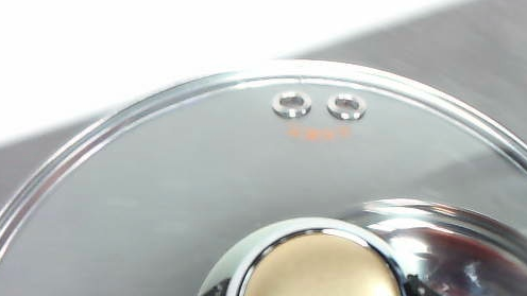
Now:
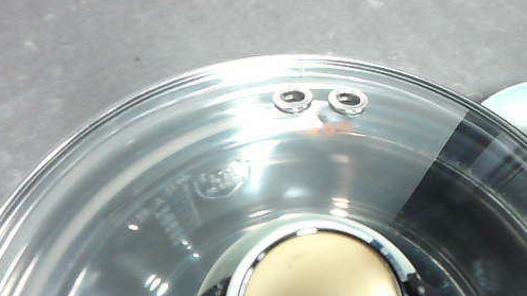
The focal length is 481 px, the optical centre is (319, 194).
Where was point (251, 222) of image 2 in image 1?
hidden
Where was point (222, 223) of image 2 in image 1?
hidden
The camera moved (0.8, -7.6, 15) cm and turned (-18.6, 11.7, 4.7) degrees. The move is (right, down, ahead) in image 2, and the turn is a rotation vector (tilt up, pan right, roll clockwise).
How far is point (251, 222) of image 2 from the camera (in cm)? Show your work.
Match in image 1: hidden, so can't triangulate
Depth by eye: about 19.7 cm
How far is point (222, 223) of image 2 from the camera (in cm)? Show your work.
Match in image 1: hidden, so can't triangulate
Depth by eye: about 19.4 cm
